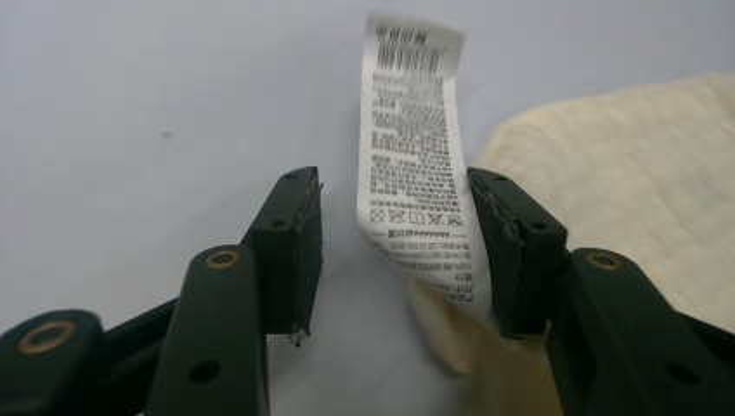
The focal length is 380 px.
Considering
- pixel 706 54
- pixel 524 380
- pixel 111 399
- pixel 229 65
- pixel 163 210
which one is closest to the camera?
pixel 111 399

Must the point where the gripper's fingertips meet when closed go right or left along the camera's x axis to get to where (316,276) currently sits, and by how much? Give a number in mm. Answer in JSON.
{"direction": "left", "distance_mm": 24}

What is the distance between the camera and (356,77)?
0.136 m

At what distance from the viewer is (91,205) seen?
11.0 cm

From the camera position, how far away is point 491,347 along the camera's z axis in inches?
3.82

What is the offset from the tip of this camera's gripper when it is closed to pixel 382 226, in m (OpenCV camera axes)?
(-0.006, 0.002, -0.021)

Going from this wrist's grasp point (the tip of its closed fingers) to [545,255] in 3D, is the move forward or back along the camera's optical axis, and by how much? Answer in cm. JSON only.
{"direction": "back", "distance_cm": 3.6}

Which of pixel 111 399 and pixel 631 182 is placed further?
pixel 631 182

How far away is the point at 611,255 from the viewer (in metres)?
0.074

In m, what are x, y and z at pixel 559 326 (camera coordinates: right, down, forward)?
(0.038, 0.023, 0.074)

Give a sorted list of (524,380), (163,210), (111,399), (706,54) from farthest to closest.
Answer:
1. (706,54)
2. (163,210)
3. (524,380)
4. (111,399)

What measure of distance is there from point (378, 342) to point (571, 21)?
0.151 metres

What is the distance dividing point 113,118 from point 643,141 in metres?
0.185

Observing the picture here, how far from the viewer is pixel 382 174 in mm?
97

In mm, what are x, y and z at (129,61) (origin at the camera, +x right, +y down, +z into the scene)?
(-84, -52, 131)

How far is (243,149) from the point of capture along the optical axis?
0.400 feet

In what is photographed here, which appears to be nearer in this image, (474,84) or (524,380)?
(524,380)

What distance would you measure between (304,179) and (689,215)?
129mm

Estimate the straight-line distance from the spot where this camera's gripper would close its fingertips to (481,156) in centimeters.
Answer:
3.9

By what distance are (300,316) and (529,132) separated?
0.338 ft

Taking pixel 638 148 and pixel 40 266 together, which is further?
pixel 638 148

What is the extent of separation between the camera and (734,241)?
124 mm

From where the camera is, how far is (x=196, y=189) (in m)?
0.115

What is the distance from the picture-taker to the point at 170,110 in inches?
4.92

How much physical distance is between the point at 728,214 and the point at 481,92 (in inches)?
3.68

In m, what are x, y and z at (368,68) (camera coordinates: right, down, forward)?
(0.000, -0.040, 0.108)

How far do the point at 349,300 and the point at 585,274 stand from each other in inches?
2.38
